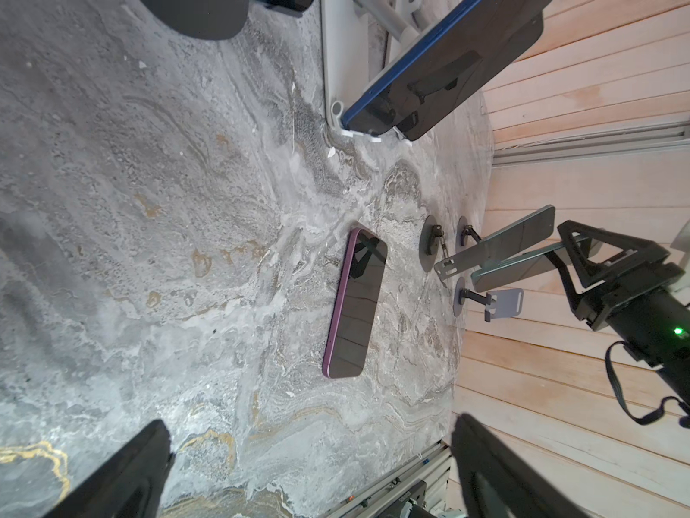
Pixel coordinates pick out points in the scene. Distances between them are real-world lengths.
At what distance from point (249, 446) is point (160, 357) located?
107 millimetres

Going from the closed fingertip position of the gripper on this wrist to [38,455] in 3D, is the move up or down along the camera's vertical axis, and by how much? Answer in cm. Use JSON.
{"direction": "down", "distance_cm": 3.0}

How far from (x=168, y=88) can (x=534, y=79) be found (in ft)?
2.356

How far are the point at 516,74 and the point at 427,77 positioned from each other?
0.523 m

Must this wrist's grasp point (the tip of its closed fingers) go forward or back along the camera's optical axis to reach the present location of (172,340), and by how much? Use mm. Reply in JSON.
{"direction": "forward", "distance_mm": 69}

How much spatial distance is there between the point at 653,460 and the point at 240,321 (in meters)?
0.825

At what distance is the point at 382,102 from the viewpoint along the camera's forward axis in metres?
0.240

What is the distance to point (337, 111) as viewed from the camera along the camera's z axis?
0.251 m

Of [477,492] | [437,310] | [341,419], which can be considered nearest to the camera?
[477,492]

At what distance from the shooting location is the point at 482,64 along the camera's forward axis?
0.300 m

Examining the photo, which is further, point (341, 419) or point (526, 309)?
point (526, 309)

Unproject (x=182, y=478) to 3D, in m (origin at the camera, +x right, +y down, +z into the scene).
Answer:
(-0.105, 0.132, 0.172)

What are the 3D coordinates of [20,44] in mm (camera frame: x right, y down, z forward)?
(-131, -81, 103)

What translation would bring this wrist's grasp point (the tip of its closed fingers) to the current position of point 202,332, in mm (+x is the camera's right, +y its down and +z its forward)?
(-80, -9, 85)

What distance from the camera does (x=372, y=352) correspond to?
1.206 feet

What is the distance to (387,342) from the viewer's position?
40.0cm

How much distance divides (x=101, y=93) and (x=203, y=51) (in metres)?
0.065

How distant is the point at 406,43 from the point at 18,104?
0.237 metres

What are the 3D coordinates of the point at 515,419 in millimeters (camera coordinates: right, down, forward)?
(391, 352, 722)

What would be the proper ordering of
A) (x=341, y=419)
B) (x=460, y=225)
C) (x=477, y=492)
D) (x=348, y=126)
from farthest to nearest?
1. (x=460, y=225)
2. (x=341, y=419)
3. (x=348, y=126)
4. (x=477, y=492)

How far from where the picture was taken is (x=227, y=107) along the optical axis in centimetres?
18.0

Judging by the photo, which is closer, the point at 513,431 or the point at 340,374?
the point at 340,374

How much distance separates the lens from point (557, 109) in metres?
0.703

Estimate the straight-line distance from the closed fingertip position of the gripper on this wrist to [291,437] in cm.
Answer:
19.5

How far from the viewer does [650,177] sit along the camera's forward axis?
2.324 feet

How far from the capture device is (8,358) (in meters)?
0.104

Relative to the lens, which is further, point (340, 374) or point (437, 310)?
point (437, 310)
